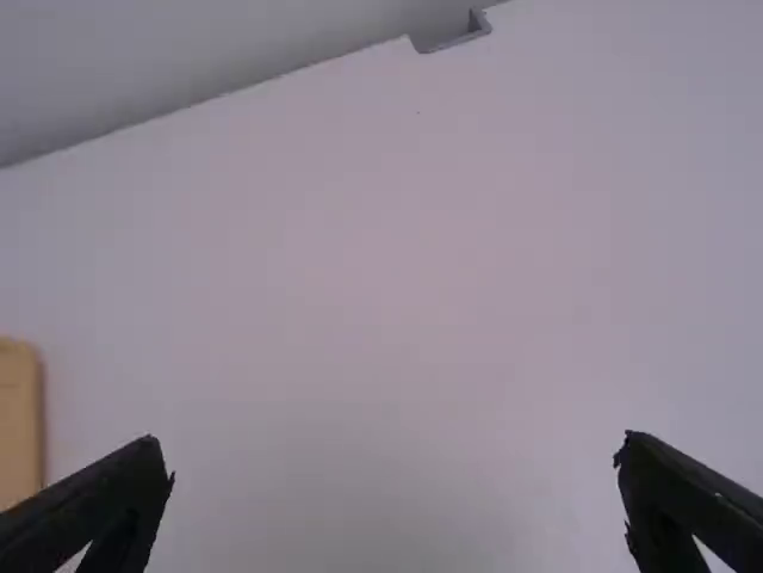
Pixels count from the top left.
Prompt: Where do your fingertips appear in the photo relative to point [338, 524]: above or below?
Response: above

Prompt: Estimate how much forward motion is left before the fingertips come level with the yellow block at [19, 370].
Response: approx. 185 millimeters

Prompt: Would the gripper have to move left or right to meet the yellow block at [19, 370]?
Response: left

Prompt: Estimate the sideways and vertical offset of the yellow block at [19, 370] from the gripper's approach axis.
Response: 251 millimeters to the left / 112 millimeters down

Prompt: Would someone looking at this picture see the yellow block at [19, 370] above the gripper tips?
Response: yes

